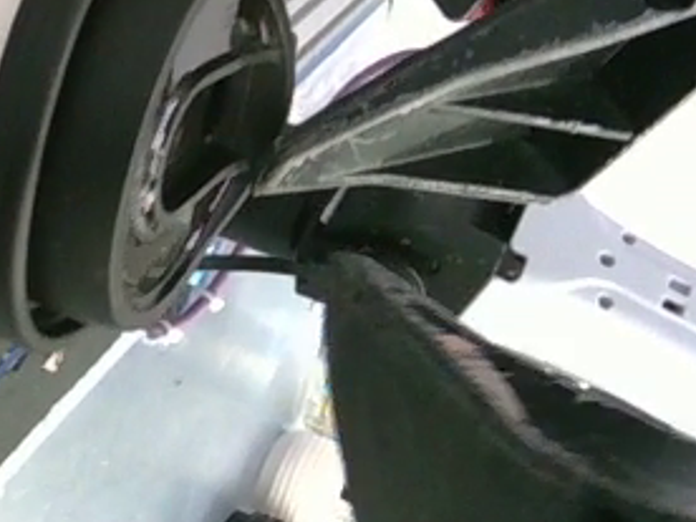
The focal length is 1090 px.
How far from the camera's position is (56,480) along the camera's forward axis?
507 mm

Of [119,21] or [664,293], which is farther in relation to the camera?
[664,293]

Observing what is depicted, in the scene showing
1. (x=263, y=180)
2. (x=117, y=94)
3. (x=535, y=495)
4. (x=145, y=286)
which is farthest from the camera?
(x=263, y=180)

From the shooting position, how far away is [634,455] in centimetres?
8.9

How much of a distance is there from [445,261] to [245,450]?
424 millimetres

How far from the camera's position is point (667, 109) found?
0.240 metres

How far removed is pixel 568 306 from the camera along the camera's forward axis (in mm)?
469

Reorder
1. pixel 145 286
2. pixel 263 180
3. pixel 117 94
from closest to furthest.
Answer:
1. pixel 117 94
2. pixel 145 286
3. pixel 263 180

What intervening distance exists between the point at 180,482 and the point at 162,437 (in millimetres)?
79

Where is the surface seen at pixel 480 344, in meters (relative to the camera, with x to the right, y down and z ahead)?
(0.012, 0.008, 0.114)

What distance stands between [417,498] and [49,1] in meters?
0.085

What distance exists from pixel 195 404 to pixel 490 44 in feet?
1.631

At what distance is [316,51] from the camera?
0.672 meters

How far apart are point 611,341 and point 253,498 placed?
19.77 inches

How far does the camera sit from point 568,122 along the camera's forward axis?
0.239m

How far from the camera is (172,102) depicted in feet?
0.538

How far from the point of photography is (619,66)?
0.793 ft

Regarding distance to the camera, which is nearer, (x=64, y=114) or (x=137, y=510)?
(x=64, y=114)

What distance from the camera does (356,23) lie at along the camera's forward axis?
0.731 meters

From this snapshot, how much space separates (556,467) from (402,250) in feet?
1.244

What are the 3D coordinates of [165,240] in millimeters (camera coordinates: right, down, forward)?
(-31, -3, 187)

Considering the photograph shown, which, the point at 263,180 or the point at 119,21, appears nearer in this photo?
the point at 119,21

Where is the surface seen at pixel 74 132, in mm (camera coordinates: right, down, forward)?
(-39, -18, 153)
